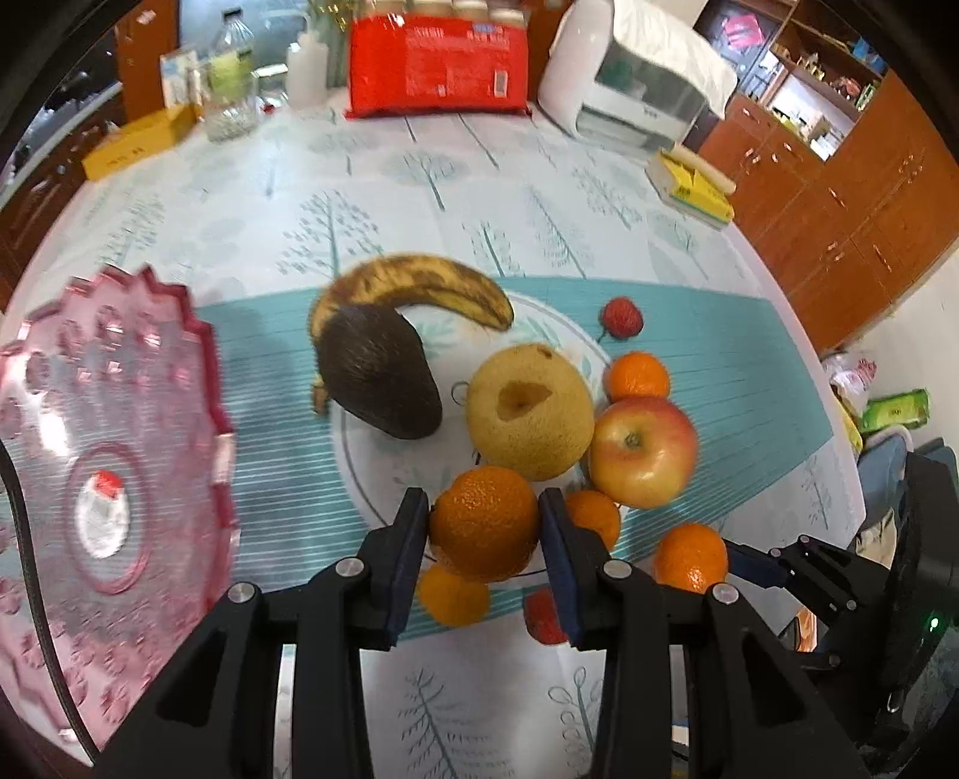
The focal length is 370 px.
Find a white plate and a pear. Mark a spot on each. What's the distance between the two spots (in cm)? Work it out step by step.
White plate: at (384, 480), depth ~ 19.4 cm
Pear: at (531, 414), depth ~ 17.3 cm
Difference in the image plane ~ 8.4 cm
Depth difference = 19.4 - 17.3 = 2.1 cm
Distance = sqrt(difference in the image plane**2 + depth difference**2) = sqrt(8.4**2 + 2.1**2) = 8.7 cm
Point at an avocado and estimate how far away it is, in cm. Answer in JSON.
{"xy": [378, 372], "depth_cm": 17.1}
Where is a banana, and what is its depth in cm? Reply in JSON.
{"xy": [414, 285], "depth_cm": 22.6}
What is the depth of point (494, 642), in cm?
17.0
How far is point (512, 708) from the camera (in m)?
0.153
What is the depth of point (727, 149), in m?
1.308
